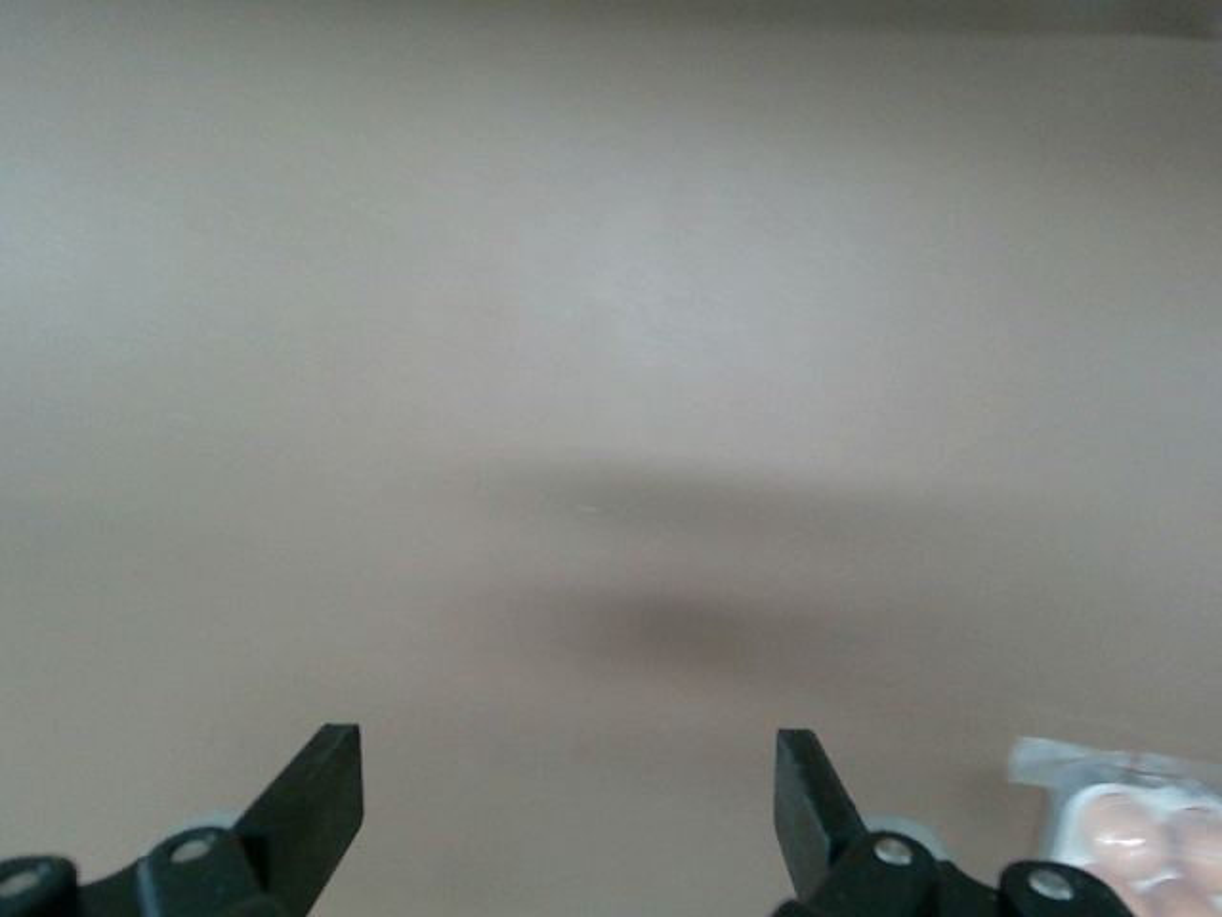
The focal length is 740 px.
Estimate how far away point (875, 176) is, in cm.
42.7
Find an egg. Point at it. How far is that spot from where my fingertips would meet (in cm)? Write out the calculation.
Where the fingertips would meet: at (570, 746), depth ≈ 16.4 cm
Egg: at (1121, 835), depth ≈ 42.0 cm
Ahead = object depth − fingertip depth = 42.0 − 16.4 = 25.6 cm
Right of the fingertips ≈ 30.0 cm
Down from the fingertips ≈ 14.9 cm
Distance = √(ahead² + right² + down²) = √(25.6² + 30.0² + 14.9²) = 42.2 cm
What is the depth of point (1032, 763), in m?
0.46
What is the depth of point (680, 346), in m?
0.45
